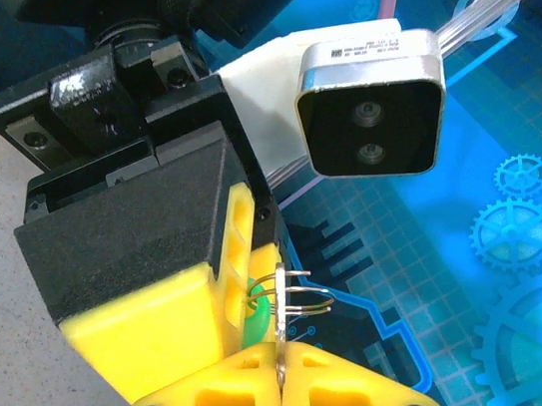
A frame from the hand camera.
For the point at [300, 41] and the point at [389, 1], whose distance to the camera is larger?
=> The point at [389, 1] sits farther back.
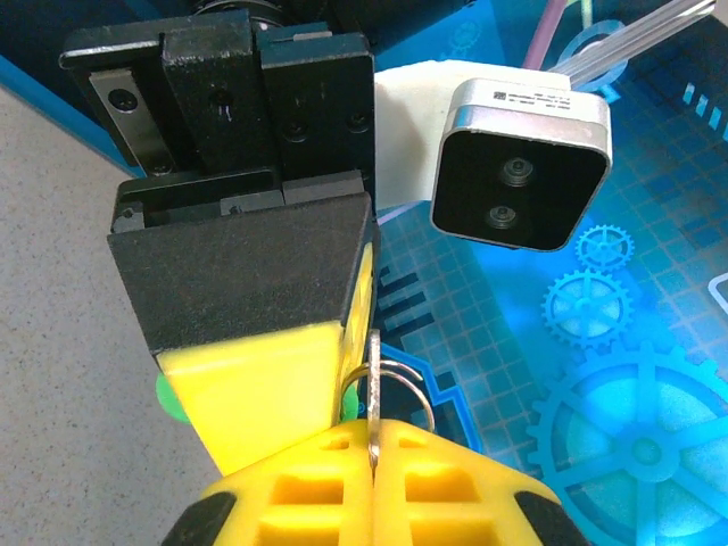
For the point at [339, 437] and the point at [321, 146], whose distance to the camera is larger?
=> The point at [321, 146] sits farther back.
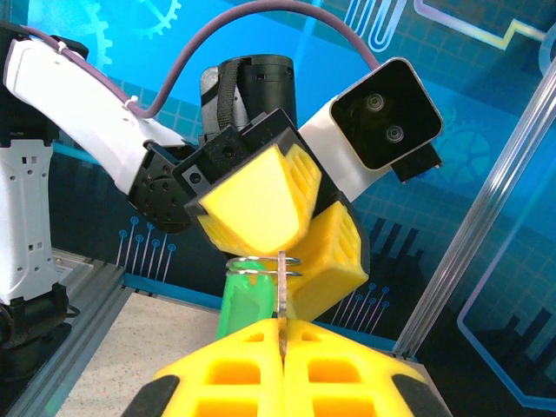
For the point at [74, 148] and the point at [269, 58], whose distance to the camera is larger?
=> The point at [74, 148] sits farther back.
